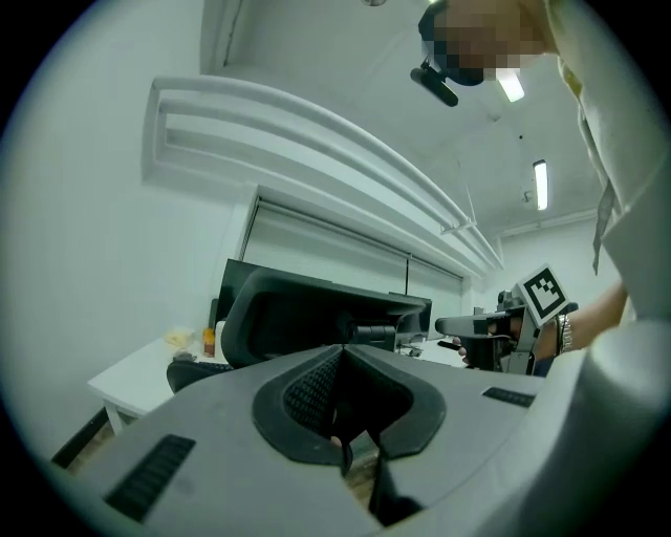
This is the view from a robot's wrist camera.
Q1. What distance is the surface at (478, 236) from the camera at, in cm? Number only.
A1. 154.3

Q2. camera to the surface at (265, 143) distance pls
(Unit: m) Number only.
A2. 0.915

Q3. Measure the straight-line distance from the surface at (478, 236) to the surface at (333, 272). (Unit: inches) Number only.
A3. 71.2

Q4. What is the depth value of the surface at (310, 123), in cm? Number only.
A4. 111.5

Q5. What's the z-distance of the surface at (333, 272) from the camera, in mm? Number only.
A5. 1419

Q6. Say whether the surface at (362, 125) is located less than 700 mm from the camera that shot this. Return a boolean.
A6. false

